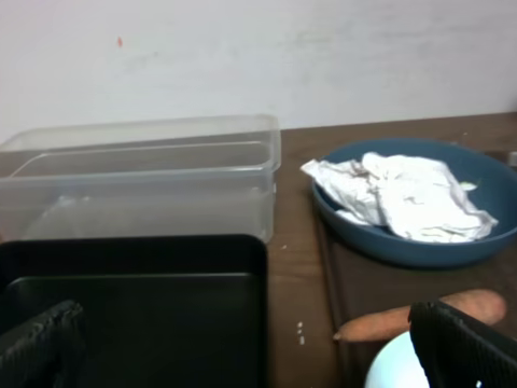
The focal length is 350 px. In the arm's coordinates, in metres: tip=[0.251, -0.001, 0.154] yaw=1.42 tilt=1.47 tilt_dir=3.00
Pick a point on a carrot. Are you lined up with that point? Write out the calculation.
Carrot: pixel (378, 327)
Going straight down, the gripper lands: below the image
Error right in the image ~ 0.085 m
Error up in the image ~ 0.094 m
Image right, in the arm's axes = (cos(yaw), sin(yaw)) = (cos(1.42), sin(1.42)) = (0.150, 0.989)
Image up, in the arm's axes = (-sin(yaw), cos(yaw)) = (-0.989, 0.150)
Move = error right * image right + error up * image up = 0.085 * (0.150, 0.989) + 0.094 * (-0.989, 0.150) = (-0.080, 0.098) m
Target = tip + move = (0.251, -0.001) + (-0.080, 0.098) = (0.171, 0.097) m
Distance to move = sqrt((-0.080)**2 + 0.098**2) = 0.127 m
Lined up (within 0.02 m)? 0.127 >= 0.02, so no
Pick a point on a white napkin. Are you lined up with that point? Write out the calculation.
White napkin: pixel (397, 192)
Going straight down, the gripper lands: below the image
Error right in the image ~ 0.140 m
Error up in the image ~ 0.224 m
Image right, in the arm's axes = (cos(yaw), sin(yaw)) = (cos(1.42), sin(1.42)) = (0.150, 0.989)
Image up, in the arm's axes = (-sin(yaw), cos(yaw)) = (-0.989, 0.150)
Move = error right * image right + error up * image up = 0.140 * (0.150, 0.989) + 0.224 * (-0.989, 0.150) = (-0.201, 0.172) m
Target = tip + move = (0.251, -0.001) + (-0.201, 0.172) = (0.050, 0.171) m
Distance to move = sqrt((-0.201)**2 + 0.172**2) = 0.265 m
Lined up (within 0.02 m)? 0.265 >= 0.02, so no
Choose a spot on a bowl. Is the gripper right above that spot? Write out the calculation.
Bowl: pixel (503, 195)
Going straight down, the gripper lands: below the image
Error right in the image ~ 0.245 m
Error up in the image ~ 0.224 m
Image right, in the arm's axes = (cos(yaw), sin(yaw)) = (cos(1.42), sin(1.42)) = (0.150, 0.989)
Image up, in the arm's axes = (-sin(yaw), cos(yaw)) = (-0.989, 0.150)
Move = error right * image right + error up * image up = 0.245 * (0.150, 0.989) + 0.224 * (-0.989, 0.150) = (-0.185, 0.276) m
Target = tip + move = (0.251, -0.001) + (-0.185, 0.276) = (0.066, 0.275) m
Distance to move = sqrt((-0.185)**2 + 0.276**2) = 0.332 m
Lined up (within 0.02 m)? 0.332 >= 0.02, so no
